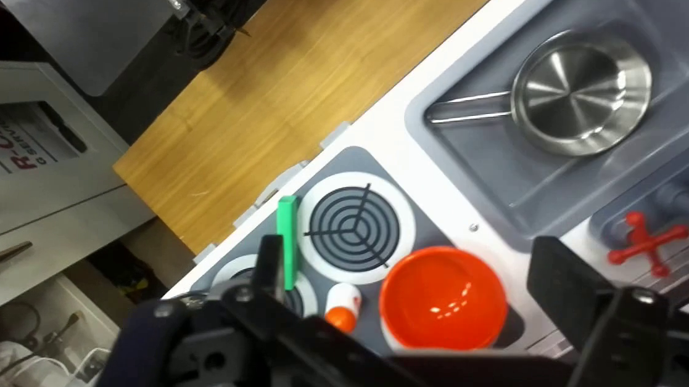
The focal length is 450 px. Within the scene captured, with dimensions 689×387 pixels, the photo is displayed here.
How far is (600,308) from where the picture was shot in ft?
0.408

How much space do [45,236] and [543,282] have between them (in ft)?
3.228

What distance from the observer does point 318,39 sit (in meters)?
0.895

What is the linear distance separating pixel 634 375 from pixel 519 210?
0.418m

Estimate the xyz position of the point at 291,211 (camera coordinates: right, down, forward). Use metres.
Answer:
(-0.050, 0.017, 0.425)

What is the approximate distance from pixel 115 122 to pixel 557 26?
4.166ft

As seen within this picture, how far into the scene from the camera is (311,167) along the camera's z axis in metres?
0.433

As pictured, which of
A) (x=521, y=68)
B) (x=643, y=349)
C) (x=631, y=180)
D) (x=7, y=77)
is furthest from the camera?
(x=7, y=77)

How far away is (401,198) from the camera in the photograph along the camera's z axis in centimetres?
43.5

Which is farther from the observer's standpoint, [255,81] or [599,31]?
[255,81]

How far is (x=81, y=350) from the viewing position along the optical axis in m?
0.947

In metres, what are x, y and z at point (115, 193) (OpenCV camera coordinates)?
(-0.594, -0.001, 1.150)

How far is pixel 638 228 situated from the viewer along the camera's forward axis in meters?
0.366

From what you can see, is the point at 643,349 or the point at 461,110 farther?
the point at 461,110

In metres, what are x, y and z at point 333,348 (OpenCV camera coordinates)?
(-0.002, 0.030, 0.088)

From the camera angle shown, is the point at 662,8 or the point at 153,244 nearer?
the point at 662,8

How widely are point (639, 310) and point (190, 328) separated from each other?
107 millimetres

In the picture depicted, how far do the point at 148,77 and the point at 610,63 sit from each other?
1195mm

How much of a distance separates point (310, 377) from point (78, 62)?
569 mm

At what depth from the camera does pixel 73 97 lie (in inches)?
52.08

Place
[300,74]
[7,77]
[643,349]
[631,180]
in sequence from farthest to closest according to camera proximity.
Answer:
[7,77] > [300,74] > [631,180] > [643,349]

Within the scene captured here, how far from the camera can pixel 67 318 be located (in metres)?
0.922

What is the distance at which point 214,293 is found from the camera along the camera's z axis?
456 millimetres
